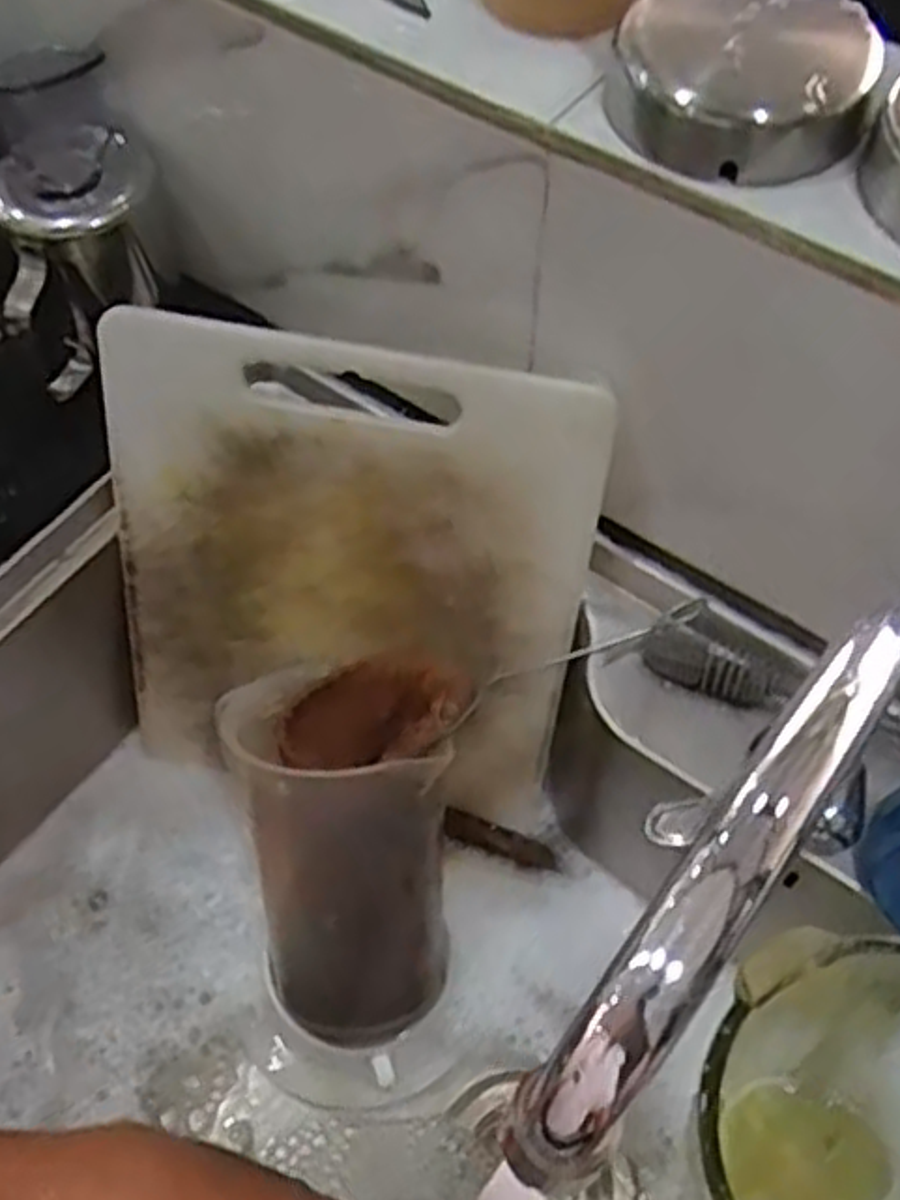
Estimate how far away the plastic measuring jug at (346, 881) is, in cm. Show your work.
Edge pixels: (307, 670), (388, 1041)
Actual size ≈ 20.6 cm
Size in the image = sqrt((388 - 307)^2 + (1041 - 670)^2) = 380 px
Focal length ≈ 1120 px
Distance from the camera = focal length * actual size / size in the image = 1120 * 20.6 / 380 = 60.7 cm
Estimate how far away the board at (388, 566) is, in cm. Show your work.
Edge pixels: (101, 388), (606, 487)
Actual size ≈ 27.5 cm
Size in the image = sqrt((606 - 101)^2 + (487 - 388)^2) = 515 px
Distance from the camera = focal length * actual size / size in the image = 1120 * 27.5 / 515 = 59.8 cm
